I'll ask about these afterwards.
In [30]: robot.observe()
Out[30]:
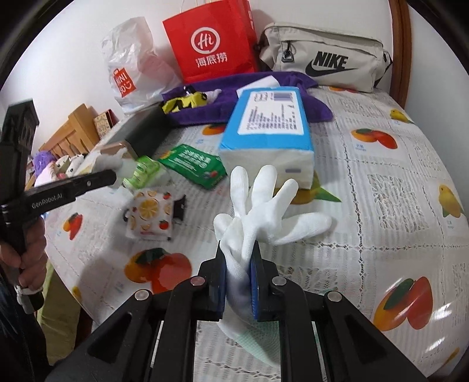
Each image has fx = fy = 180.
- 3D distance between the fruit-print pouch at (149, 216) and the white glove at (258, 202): 132 millimeters
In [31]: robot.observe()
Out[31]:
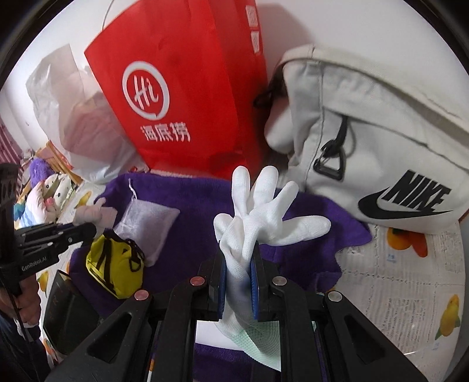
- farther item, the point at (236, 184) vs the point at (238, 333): The point at (236, 184)
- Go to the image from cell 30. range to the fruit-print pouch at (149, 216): 188 millimeters
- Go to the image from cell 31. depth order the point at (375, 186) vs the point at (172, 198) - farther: The point at (172, 198)
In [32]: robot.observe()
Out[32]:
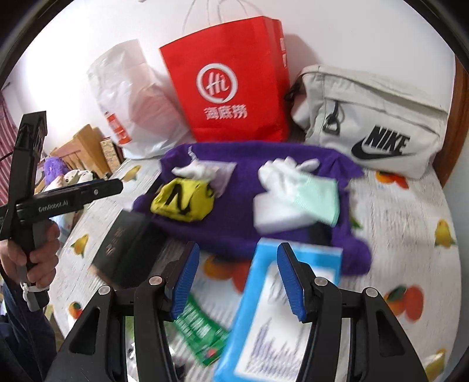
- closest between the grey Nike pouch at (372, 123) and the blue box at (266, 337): The blue box
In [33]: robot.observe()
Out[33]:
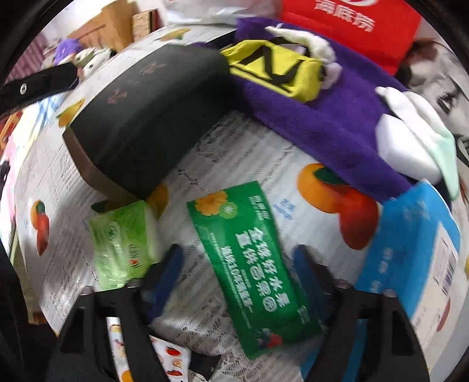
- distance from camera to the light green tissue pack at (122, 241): 93 millimeters
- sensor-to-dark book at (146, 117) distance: 82 millimeters
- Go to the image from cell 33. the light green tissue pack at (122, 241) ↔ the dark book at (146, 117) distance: 75 millimeters
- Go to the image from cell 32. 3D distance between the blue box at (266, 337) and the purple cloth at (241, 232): 156 millimeters
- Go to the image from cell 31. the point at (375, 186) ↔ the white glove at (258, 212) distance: 123 millimeters
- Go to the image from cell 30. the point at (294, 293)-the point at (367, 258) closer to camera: The point at (294, 293)
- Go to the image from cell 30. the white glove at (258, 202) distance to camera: 125 millimeters
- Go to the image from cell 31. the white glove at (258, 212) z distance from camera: 121 millimeters
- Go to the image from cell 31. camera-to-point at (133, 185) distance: 270 millimeters
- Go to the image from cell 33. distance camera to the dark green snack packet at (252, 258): 115 millimeters
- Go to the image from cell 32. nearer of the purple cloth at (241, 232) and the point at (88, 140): The purple cloth at (241, 232)
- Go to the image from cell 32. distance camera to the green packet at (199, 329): 179 millimeters
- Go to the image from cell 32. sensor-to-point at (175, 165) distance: 367 millimeters
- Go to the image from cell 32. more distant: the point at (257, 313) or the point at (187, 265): The point at (257, 313)
